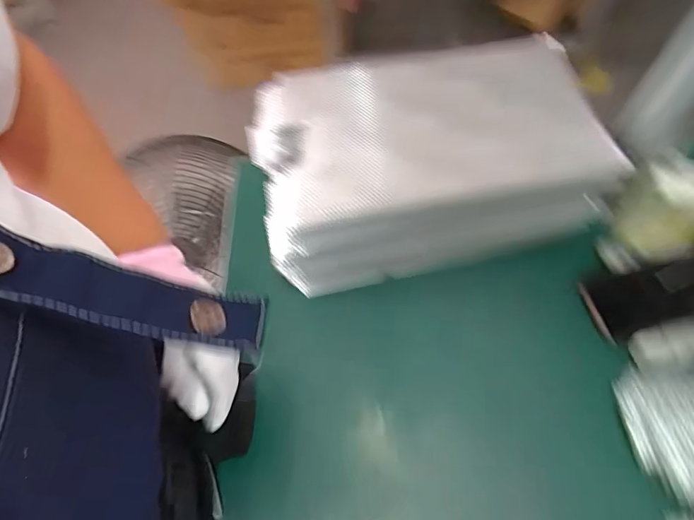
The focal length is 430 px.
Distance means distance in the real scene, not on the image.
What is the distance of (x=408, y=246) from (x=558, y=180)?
6.28 inches

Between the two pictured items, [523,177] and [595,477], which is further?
[595,477]

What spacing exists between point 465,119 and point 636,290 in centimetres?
46.4

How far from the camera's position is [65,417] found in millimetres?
159

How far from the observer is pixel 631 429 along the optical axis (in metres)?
0.412

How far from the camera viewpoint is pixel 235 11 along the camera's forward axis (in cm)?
160.5

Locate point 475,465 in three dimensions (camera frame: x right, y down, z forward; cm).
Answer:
(15.6, 24.8, 51.9)

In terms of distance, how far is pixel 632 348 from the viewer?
1.496 ft

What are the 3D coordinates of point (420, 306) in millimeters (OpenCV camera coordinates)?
(89, 56, 518)

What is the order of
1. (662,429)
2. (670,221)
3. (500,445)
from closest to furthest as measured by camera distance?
(662,429) < (670,221) < (500,445)

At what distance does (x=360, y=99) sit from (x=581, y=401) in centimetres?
43.1

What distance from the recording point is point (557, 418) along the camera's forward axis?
512mm

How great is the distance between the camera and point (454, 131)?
444mm

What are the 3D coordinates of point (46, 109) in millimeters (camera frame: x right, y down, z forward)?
(-214, -107, 306)

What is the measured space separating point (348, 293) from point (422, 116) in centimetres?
21.7

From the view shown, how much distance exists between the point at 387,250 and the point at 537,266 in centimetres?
17.7

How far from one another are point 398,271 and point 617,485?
1.137 feet

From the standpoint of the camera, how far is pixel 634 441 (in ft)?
1.332

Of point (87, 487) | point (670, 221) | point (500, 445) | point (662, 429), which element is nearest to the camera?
point (87, 487)

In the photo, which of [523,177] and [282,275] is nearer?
[523,177]

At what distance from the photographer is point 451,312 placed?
20.25 inches

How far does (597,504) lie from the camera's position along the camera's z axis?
49.1 cm
